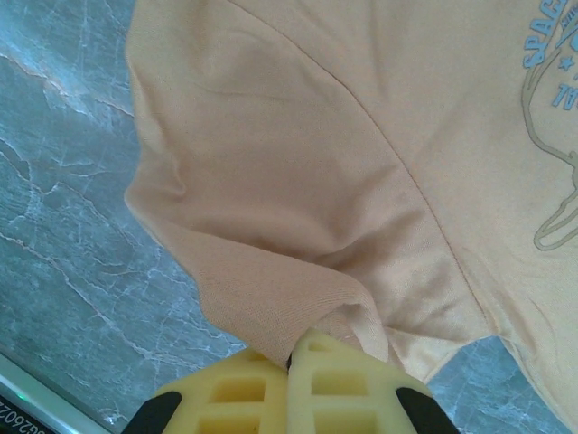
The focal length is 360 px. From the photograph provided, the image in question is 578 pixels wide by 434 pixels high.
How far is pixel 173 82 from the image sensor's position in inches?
4.80

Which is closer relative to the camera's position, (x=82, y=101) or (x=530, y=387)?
(x=82, y=101)

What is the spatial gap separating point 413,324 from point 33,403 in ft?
0.641

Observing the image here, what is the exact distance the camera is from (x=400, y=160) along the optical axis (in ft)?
0.419

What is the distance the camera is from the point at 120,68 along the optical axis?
0.419ft

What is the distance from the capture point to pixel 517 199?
13.0cm

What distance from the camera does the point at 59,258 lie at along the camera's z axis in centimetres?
15.5

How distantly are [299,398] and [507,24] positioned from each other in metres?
0.127

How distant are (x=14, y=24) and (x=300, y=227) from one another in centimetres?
12.5

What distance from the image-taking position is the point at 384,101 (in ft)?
0.400

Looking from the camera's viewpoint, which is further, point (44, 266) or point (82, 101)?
point (44, 266)

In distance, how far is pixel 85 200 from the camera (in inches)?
5.72

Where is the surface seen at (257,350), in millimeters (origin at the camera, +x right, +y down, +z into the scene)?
(-6, 28, 75)

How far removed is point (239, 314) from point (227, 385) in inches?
0.60

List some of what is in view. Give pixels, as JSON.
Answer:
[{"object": "sleeve", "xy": [271, 298]}]

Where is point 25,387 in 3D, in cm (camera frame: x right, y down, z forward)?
(-13.3, 8.7, 18.1)

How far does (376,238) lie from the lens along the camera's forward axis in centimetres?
13.5
